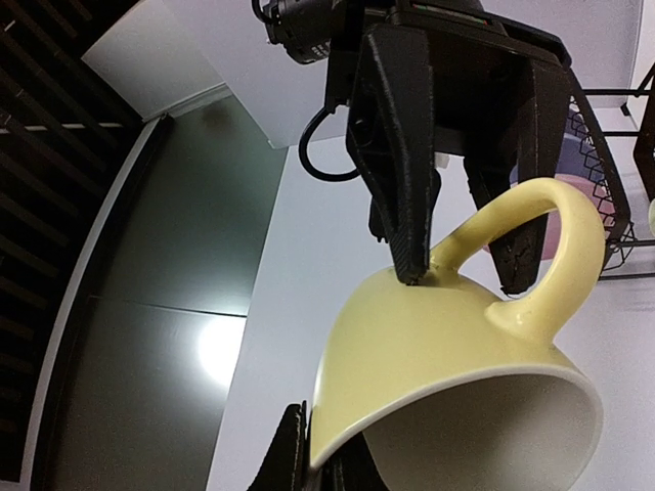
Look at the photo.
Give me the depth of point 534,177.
3.9in

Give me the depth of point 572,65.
22.1in

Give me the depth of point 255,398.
26.8in

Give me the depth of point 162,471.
28.2in

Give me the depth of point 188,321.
35.9in

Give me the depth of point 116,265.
49.9in

